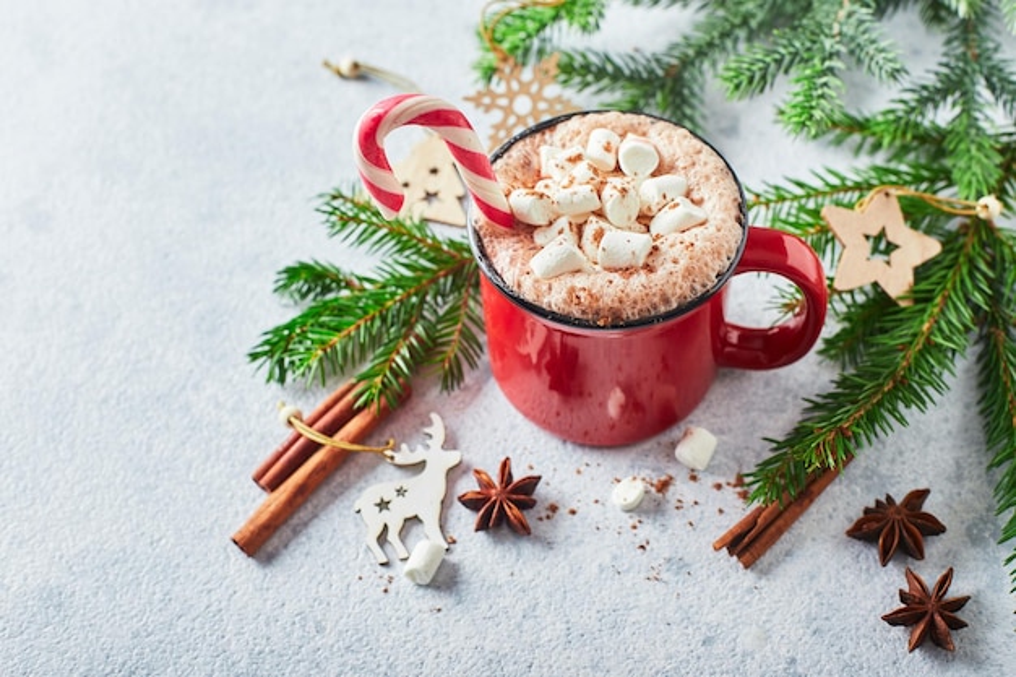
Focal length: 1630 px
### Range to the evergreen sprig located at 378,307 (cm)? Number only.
55.2

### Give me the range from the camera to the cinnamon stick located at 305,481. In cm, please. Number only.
53.0

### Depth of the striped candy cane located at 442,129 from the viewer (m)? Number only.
0.484

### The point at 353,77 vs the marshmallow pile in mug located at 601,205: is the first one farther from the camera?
yep

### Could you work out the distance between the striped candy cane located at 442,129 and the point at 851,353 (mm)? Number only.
164

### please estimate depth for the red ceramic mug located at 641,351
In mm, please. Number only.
496

